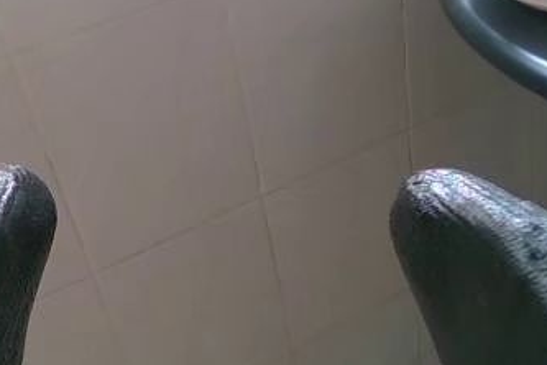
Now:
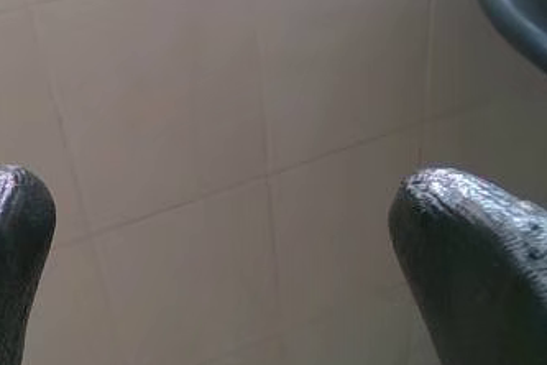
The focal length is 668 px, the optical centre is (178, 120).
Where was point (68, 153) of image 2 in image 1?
[62, 195]
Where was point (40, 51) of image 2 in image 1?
[24, 99]
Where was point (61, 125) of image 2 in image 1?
[52, 169]
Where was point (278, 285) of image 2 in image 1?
[284, 302]
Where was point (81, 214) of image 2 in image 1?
[81, 253]
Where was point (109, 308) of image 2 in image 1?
[118, 342]
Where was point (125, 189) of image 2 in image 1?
[122, 224]
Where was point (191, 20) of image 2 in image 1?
[169, 54]
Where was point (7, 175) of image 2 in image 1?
on the gripper
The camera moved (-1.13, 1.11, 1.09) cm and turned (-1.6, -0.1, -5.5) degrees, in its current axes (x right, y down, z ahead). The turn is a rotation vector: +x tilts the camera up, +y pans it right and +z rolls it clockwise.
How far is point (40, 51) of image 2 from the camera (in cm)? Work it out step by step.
Same point in image 1: (24, 99)
Lens distortion: small
With the camera's turn undone = (24, 99) rotated by (1.6, 0.1, 5.5) degrees = (29, 66)
Shift in y = 66 - 51 = 15 px
Pixels from centre = 66 - 120 = -54 px
Depth = (focal length * move down - pixels from centre * move ahead) / shift = (668 * 1.11 - (-54) * 1.09) / 15 = (741.48 - (-58.86)) / 15 = 800.34 / 15 = 53.4 cm
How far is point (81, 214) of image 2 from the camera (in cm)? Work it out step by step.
Same point in image 1: (81, 253)
Lens distortion: small
With the camera's turn undone = (81, 253) rotated by (1.6, 0.1, 5.5) degrees = (71, 224)
Shift in x = 71 - 81 = -10 px
Pixels from centre = 71 - 178 = -107 px
Depth = (focal length * move right - pixels from centre * move ahead) / shift = (668 * (-1.13) - (-107) * 1.09) / (-10) = (-754.84 - (-116.63)) / (-10) = -638.21 / (-10) = 63.8 cm
